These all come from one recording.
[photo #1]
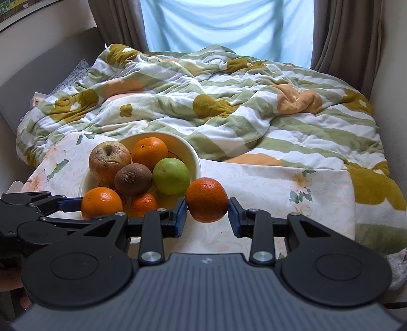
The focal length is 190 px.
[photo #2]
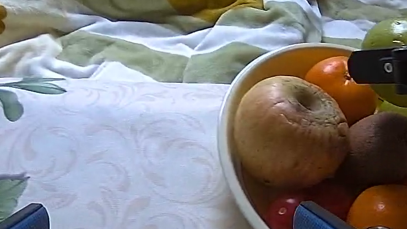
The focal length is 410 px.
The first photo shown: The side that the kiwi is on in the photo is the left.
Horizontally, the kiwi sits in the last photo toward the right.
